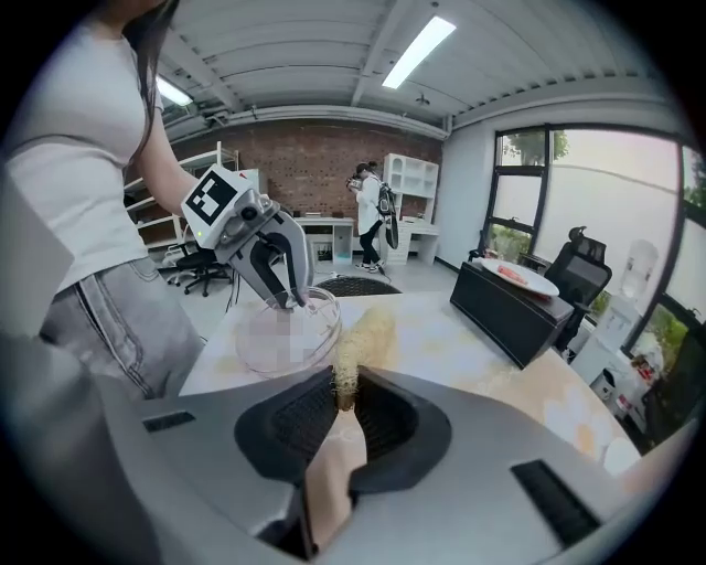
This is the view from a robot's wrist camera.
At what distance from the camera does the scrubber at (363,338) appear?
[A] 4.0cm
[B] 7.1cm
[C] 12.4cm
C

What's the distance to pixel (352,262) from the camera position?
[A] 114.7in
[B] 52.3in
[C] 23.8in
A

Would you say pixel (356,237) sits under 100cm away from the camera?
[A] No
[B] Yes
A

